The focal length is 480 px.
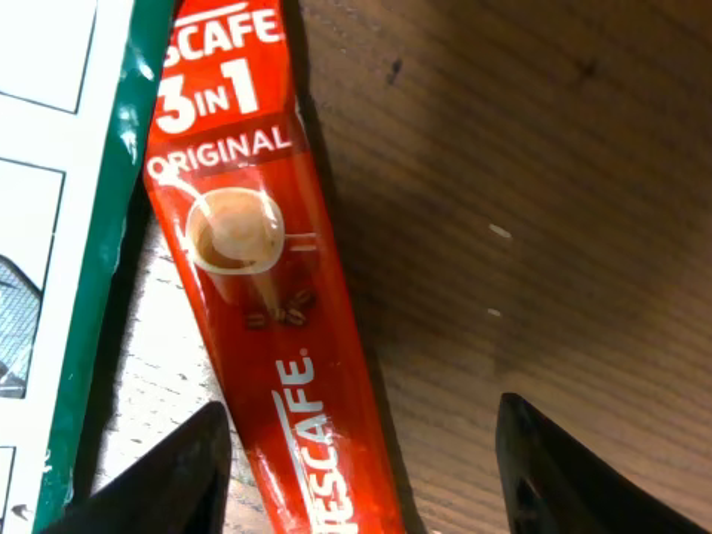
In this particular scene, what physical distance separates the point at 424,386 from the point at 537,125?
59 millimetres

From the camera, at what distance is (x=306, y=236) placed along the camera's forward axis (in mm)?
83

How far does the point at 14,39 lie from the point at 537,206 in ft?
0.31

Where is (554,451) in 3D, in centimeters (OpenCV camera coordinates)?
(2.9, 2.7, 7.0)

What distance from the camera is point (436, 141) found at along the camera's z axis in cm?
9.3

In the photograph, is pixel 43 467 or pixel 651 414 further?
pixel 651 414

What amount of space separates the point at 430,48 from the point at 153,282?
6.9 centimetres

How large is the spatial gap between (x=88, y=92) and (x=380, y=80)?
49mm

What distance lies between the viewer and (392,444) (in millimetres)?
110

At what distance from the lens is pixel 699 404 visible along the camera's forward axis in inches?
4.60

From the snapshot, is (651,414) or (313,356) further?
(651,414)

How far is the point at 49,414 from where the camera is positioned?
8.2cm

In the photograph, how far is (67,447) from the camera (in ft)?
0.29

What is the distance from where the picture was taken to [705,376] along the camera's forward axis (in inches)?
4.52

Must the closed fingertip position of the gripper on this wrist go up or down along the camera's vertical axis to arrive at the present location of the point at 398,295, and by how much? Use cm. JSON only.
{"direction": "up", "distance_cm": 2.8}

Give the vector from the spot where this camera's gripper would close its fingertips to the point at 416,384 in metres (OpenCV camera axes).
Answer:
(0.014, -0.008, 0.012)

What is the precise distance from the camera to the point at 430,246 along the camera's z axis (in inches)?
3.88

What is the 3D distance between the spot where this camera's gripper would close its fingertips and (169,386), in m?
0.04

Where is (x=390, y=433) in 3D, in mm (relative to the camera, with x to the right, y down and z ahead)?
(8, 38, 109)

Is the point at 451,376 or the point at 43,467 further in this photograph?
the point at 451,376

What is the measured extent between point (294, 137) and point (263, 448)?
5.8 centimetres

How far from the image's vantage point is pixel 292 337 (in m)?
0.09

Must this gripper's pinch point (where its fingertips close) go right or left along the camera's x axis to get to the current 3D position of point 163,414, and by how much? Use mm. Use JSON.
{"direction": "left", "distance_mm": 40}

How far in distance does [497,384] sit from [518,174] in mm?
47

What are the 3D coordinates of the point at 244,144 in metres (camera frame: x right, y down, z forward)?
(-0.019, -0.020, 0.079)
